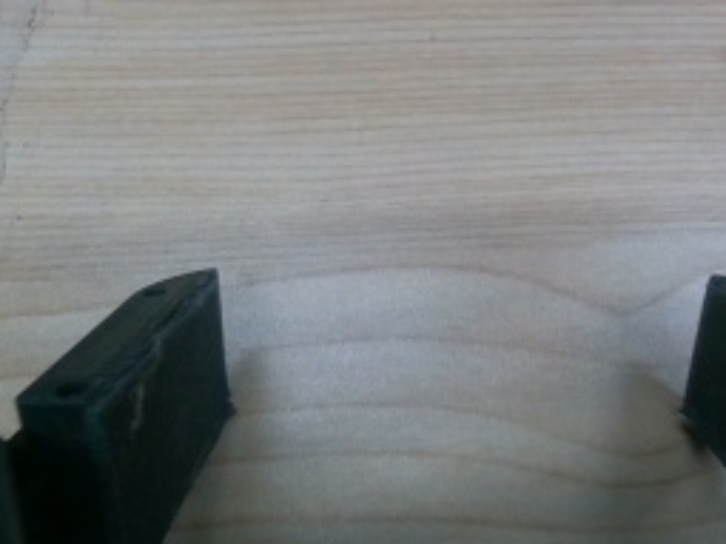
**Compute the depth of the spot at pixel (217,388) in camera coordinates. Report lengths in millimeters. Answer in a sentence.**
The z-distance from the camera to the spot at pixel (217,388) is 92 mm.

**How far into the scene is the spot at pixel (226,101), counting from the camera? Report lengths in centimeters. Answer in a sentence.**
The spot at pixel (226,101) has a depth from the camera of 13.4 cm.

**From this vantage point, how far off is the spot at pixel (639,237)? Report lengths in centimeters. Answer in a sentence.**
Looking through the camera, the spot at pixel (639,237) is about 11.4 cm away.

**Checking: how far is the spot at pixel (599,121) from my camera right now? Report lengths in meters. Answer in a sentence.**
From the viewpoint of this photo, the spot at pixel (599,121) is 0.127 m away.

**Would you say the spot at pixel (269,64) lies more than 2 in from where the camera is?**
Yes

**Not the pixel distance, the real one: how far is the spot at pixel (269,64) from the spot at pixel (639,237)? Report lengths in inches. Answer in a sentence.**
The spot at pixel (639,237) lies at a distance from the spot at pixel (269,64) of about 3.4 in.

